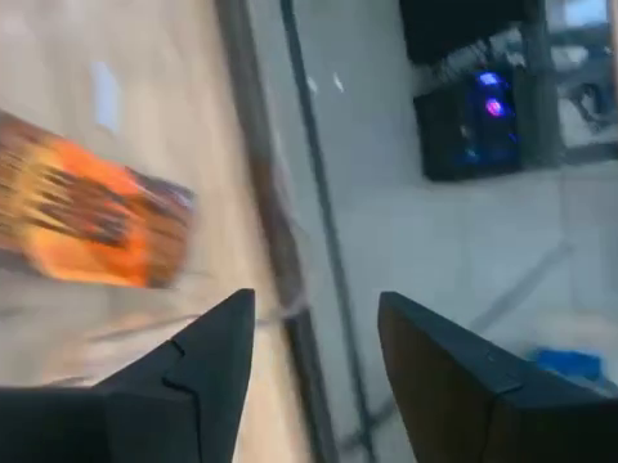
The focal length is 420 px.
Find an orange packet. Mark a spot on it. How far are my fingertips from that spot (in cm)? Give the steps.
Where the fingertips would meet: at (327, 305), depth ≈ 10.9 cm
Orange packet: at (72, 219), depth ≈ 21.9 cm
Ahead = object depth − fingertip depth = 21.9 − 10.9 = 11.0 cm
Right of the fingertips ≈ -12.3 cm
Down from the fingertips ≈ -2.6 cm
Total distance = √(ahead² + right² + down²) = √(11.0² + (-12.3)² + (-2.6)²) = 16.7 cm
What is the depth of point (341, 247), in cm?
175.0
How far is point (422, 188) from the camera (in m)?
2.207
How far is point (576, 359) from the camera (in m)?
2.945
